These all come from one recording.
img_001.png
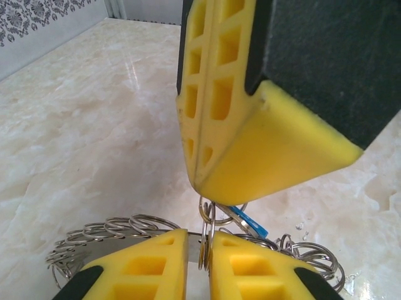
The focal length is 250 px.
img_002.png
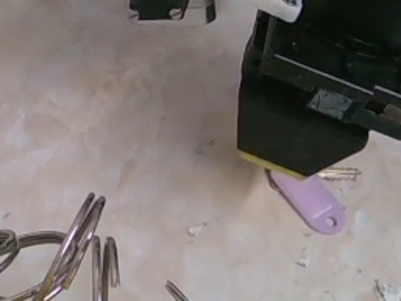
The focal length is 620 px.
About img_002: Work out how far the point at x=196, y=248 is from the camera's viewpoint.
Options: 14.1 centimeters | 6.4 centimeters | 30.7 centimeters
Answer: 30.7 centimeters
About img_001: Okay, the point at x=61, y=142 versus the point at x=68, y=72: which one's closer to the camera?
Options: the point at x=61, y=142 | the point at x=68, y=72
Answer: the point at x=61, y=142
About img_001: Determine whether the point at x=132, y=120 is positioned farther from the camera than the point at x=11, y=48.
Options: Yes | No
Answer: No
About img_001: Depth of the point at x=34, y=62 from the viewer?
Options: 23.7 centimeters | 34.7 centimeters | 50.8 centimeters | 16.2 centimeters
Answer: 50.8 centimeters
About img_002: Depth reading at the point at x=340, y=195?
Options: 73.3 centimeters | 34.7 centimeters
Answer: 34.7 centimeters
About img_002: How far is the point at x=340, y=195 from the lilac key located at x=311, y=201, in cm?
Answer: 1.9 centimeters.
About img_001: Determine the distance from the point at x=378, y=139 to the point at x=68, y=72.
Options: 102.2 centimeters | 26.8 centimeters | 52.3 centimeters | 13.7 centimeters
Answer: 52.3 centimeters
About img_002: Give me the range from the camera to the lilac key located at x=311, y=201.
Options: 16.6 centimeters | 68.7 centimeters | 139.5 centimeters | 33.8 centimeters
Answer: 33.8 centimeters
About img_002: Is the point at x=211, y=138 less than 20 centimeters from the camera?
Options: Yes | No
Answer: No
